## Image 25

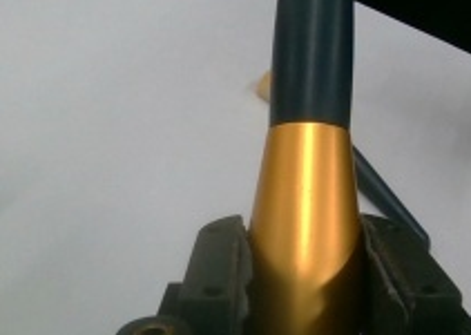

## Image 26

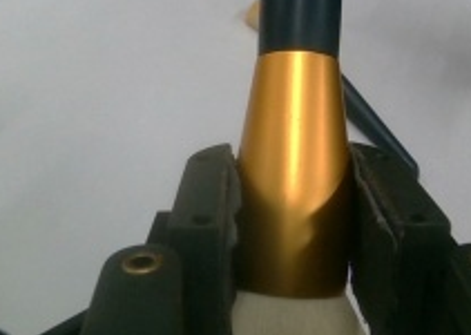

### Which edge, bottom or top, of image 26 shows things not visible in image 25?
Bottom

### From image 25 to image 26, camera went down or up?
Down

